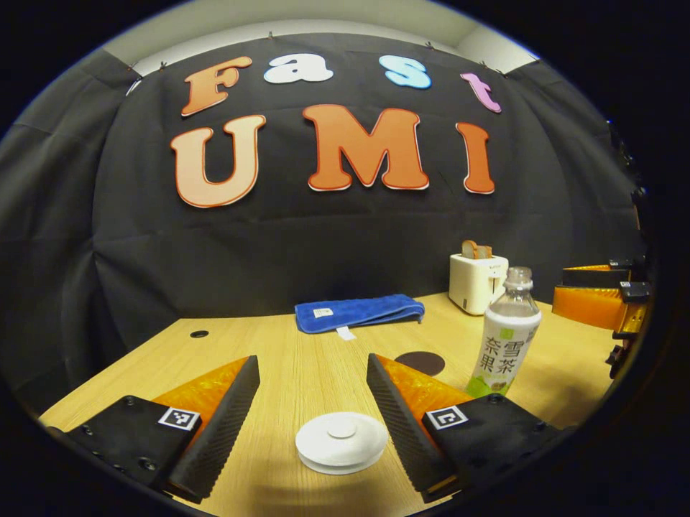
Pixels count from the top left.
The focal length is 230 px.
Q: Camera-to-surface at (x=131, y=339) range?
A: 497mm
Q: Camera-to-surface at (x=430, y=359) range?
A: 381mm
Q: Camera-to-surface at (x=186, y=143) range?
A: 504mm
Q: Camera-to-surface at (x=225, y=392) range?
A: 85mm
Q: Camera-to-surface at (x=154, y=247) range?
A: 527mm
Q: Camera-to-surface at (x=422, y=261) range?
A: 707mm
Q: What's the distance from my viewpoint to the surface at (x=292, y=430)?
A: 216mm
